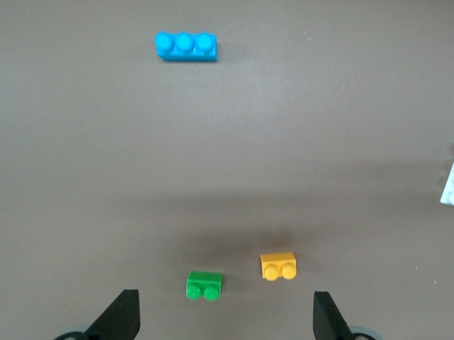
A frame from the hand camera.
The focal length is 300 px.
Question: Does reaching the yellow block at (277,264) mean moving the hand left or right?
Answer: Right, judging by the image.

Question: Does reaching the green two-stud brick at (202,283) mean moving the hand left or right?
Answer: Left, judging by the image.

Question: If the gripper moves 70 cm in the direction it points, is it still short of the yellow block at (277,264), or not? Write 1 for yes and 0 for no.
Answer: 0

Question: Depth estimate for the green two-stud brick at (202,283), please.
Answer: I'd estimate 54 cm.

